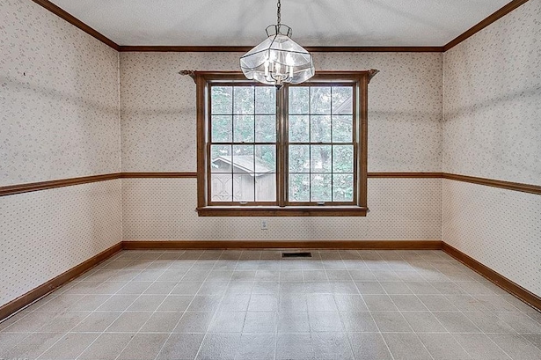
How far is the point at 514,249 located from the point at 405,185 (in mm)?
1549

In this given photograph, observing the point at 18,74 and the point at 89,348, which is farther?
the point at 18,74

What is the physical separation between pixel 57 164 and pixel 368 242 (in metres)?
3.68

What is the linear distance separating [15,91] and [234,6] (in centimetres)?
200

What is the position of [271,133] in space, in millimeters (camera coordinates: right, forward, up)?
(12, 4521, 627)

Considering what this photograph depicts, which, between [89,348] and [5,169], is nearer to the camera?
[89,348]

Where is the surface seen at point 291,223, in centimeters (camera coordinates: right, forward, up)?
(28, 447, -57)

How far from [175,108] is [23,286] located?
2.56 meters

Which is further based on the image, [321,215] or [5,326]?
[321,215]

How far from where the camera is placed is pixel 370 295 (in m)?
2.99

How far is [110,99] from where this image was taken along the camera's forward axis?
13.8 feet

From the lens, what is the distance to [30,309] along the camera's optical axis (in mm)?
2771

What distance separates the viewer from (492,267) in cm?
336

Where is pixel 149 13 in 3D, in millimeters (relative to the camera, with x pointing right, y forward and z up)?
(-1211, 3357, 1658)

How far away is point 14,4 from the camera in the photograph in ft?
8.84

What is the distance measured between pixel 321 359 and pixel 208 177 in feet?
9.72

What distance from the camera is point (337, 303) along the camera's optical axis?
9.31ft

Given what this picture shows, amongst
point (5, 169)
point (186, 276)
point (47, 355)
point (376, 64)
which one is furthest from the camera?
point (376, 64)

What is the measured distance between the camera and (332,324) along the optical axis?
2489 millimetres

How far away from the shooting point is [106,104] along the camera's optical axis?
4.13 meters

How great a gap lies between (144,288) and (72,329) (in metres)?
0.80

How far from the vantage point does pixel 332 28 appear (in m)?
3.73

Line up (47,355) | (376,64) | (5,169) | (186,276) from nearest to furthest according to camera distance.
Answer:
(47,355), (5,169), (186,276), (376,64)
